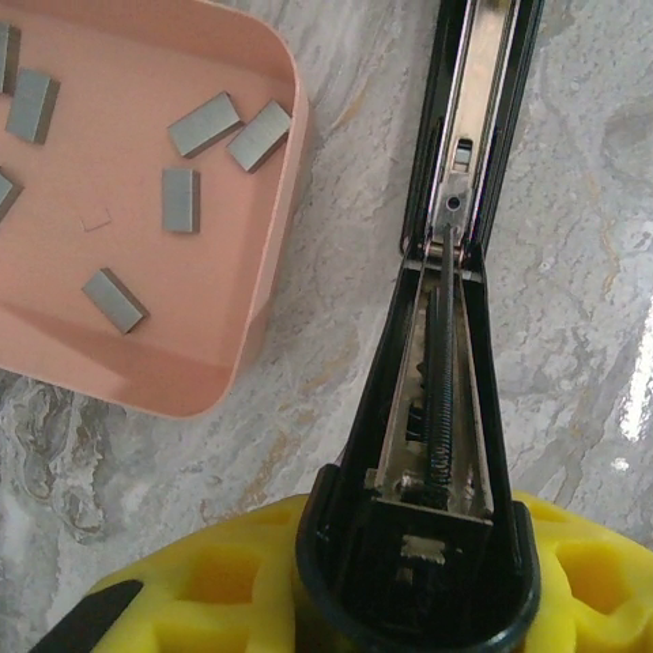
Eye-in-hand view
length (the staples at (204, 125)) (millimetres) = 27
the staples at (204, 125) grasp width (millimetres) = 14
